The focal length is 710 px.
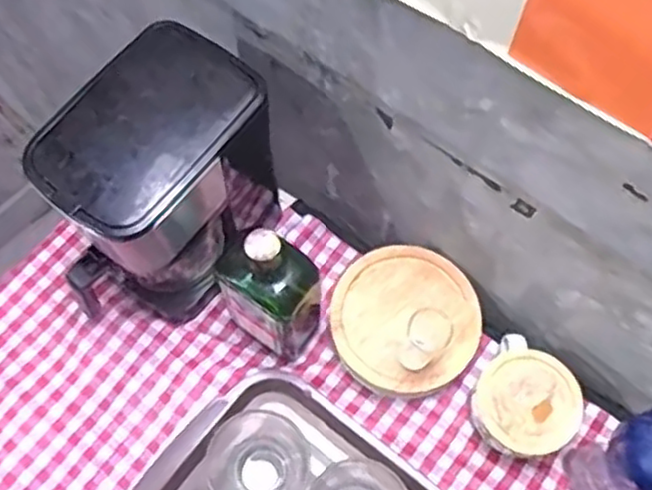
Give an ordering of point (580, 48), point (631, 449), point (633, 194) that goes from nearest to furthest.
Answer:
point (580, 48)
point (633, 194)
point (631, 449)

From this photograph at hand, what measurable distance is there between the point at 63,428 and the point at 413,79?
50.0 cm

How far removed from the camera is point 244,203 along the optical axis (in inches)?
32.10

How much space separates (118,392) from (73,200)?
0.873 ft

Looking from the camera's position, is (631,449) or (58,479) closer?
(631,449)

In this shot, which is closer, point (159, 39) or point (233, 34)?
point (159, 39)

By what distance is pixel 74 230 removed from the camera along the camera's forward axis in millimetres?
815

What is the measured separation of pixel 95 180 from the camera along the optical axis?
56.4 cm

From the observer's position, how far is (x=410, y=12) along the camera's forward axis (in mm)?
518

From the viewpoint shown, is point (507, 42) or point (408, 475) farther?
point (408, 475)

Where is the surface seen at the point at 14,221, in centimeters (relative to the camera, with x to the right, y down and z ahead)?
(-65.8, -5.0, 146.8)

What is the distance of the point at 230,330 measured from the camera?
0.772 m

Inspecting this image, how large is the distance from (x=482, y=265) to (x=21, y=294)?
51.1 centimetres

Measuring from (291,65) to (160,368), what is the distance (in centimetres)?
34.7

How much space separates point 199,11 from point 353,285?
318 millimetres

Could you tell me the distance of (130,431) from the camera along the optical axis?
730 mm

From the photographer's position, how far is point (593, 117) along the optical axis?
476mm

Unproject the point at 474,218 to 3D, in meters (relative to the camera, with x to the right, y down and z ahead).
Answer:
(0.137, -0.024, 0.655)

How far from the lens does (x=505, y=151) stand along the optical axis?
1.836 ft

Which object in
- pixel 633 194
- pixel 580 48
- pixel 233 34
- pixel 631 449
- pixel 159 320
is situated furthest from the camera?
pixel 159 320

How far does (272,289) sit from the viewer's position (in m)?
0.622

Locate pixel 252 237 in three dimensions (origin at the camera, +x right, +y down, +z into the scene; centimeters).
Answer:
(-6.2, -0.6, 58.6)

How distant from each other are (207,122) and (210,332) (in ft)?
0.872
